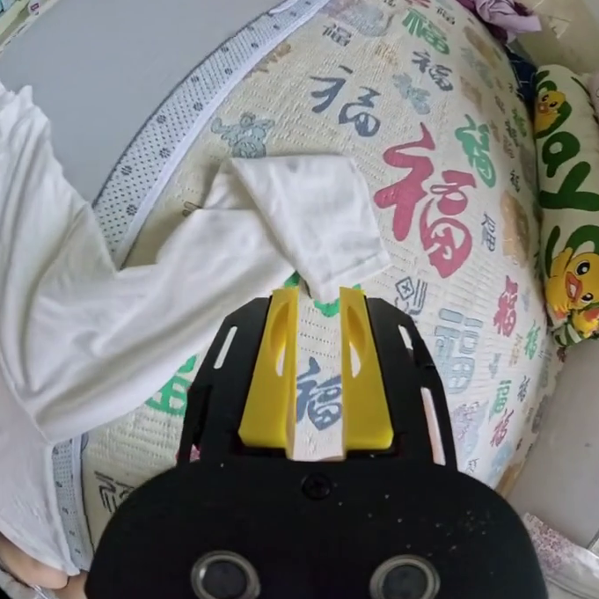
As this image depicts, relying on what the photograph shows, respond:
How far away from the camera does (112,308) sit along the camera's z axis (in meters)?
0.200

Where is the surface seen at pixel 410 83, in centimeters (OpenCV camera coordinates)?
(19.2, -39.1, 31.3)

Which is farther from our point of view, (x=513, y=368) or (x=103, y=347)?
(x=513, y=368)

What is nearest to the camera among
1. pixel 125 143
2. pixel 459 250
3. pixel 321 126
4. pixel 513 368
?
pixel 125 143

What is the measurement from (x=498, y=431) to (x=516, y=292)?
1.290 feet

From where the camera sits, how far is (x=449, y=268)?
13.64 inches

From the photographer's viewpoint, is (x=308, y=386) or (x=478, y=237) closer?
(x=308, y=386)

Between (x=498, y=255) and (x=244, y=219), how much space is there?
498 mm

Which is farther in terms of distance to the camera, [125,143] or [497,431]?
[497,431]

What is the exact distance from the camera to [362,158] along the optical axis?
0.286 m

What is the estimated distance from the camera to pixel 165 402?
0.233 metres

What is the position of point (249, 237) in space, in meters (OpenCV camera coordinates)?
(-0.052, -0.064, 0.248)

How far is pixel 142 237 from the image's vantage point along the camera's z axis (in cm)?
21.7

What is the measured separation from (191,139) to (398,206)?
0.272 metres

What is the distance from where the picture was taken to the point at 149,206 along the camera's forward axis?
0.706 feet

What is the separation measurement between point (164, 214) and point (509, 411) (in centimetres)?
89.4

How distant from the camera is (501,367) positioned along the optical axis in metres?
0.448

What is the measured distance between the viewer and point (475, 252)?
372mm

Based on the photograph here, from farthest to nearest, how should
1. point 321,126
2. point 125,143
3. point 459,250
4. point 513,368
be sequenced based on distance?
point 513,368, point 459,250, point 321,126, point 125,143

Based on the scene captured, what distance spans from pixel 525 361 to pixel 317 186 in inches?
29.46

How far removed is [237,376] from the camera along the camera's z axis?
0.253ft

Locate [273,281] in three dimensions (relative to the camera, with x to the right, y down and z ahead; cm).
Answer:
(-2.8, -1.9, 25.7)

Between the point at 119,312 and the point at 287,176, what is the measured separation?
21.8cm
